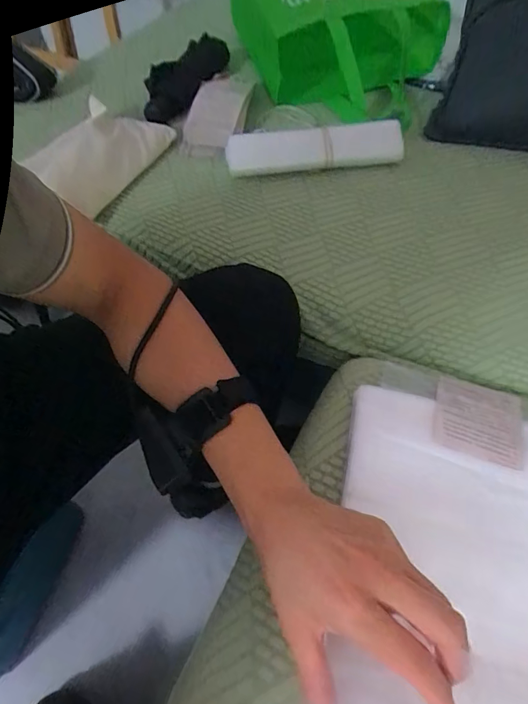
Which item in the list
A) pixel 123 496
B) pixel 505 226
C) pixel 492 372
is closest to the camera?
pixel 492 372

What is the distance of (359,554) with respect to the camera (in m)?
0.28

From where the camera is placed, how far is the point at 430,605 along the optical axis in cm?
25.5

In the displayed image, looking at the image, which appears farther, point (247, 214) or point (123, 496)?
point (123, 496)

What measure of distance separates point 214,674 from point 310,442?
0.673 ft

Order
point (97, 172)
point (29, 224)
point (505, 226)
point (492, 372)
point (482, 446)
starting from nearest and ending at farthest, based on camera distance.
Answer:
point (29, 224), point (482, 446), point (492, 372), point (505, 226), point (97, 172)

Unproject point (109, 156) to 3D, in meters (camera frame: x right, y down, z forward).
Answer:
(-0.218, -0.277, 0.597)

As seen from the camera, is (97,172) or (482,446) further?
(97,172)

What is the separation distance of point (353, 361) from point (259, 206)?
256 mm

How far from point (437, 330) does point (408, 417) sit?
0.13 metres

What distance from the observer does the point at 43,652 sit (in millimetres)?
655

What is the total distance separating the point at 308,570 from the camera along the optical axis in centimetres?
27.6

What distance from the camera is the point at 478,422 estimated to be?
15.85 inches

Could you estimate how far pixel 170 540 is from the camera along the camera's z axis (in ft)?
2.53

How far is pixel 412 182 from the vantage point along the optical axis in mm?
610

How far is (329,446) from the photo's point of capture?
415 millimetres

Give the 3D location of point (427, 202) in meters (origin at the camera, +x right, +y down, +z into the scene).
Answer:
(0.222, -0.203, 0.573)

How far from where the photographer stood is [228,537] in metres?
0.77

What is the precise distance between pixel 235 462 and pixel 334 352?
259 mm

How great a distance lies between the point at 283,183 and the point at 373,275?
0.21m

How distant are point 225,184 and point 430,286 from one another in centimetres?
33.3

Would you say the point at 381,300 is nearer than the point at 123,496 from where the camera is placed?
Yes

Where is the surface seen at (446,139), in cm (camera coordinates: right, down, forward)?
(27.7, -32.3, 64.1)
